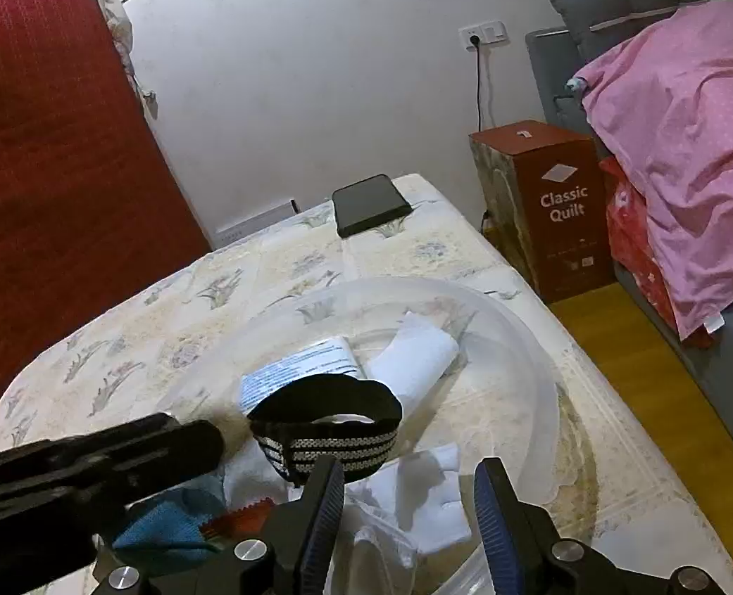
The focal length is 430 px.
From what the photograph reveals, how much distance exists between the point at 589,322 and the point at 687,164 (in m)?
0.636

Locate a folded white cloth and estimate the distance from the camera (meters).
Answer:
(416, 361), 0.228 meters

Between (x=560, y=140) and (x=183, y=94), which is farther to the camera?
(x=183, y=94)

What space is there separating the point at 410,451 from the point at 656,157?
981mm

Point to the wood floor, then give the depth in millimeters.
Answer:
(652, 371), 958 millimeters

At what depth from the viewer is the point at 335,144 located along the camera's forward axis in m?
1.711

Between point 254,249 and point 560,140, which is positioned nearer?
point 254,249

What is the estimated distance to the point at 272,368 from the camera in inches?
9.94

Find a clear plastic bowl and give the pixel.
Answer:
[536, 385]

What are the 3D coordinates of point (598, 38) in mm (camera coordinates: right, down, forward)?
(773, -952, 1167)

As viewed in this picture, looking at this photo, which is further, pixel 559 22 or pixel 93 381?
pixel 559 22

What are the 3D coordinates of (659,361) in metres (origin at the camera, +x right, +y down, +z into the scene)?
(0.788, 0.150, 0.969)

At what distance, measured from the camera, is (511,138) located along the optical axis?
135.6 centimetres

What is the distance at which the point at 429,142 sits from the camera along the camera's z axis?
168.0 centimetres

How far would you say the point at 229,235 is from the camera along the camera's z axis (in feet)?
6.342

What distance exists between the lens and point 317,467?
11.0cm

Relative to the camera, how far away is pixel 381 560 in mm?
109

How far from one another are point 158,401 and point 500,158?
48.66 inches

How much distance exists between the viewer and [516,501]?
0.091 metres

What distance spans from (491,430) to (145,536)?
159mm

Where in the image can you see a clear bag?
[377, 561]
